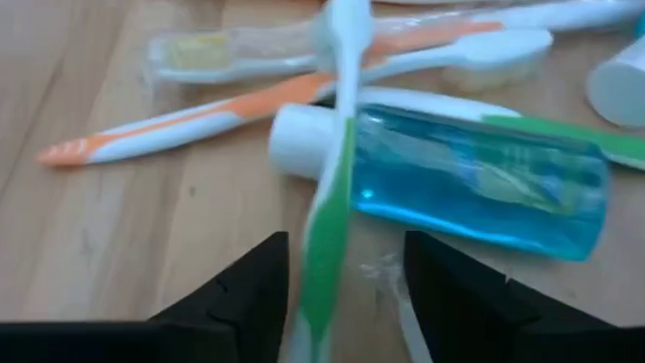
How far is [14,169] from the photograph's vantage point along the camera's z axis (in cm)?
13.8

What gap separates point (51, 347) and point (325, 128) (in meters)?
0.080

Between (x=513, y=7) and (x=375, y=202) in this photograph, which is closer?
(x=375, y=202)

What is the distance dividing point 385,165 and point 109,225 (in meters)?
0.095

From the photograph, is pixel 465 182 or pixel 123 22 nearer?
pixel 465 182

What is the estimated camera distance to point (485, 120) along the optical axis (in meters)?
0.103

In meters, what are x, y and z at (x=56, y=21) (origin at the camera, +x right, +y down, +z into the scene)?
(-0.121, -0.073, 0.165)

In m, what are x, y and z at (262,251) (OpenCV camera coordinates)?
(-0.014, 0.016, 0.088)

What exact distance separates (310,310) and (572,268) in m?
0.072

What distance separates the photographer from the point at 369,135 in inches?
3.87

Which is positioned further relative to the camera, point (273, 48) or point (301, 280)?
point (273, 48)

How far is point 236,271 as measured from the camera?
2.99 inches

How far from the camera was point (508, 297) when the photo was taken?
0.067 m

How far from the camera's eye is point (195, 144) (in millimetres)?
132

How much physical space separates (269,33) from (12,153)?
0.365 ft

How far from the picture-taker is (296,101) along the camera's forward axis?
118 millimetres

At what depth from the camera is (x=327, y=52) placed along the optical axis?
0.404ft

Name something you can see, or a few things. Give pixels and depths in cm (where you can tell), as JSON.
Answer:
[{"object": "blue tube", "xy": [477, 180], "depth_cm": 9.5}, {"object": "green-and-white toothbrush", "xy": [330, 222]}]
